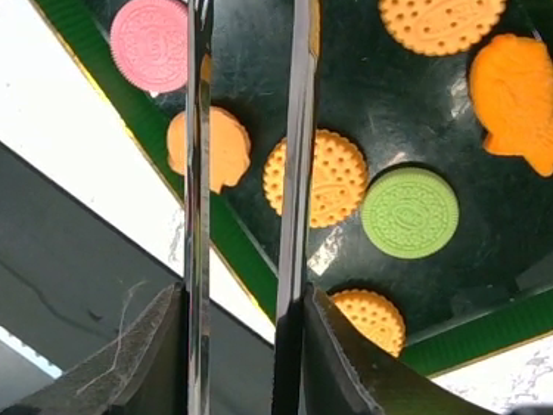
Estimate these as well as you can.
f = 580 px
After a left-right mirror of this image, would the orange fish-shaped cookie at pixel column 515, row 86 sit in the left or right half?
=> left
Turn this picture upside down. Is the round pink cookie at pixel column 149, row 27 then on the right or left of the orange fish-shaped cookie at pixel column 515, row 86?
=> right
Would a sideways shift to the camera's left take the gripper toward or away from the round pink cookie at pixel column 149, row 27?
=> toward
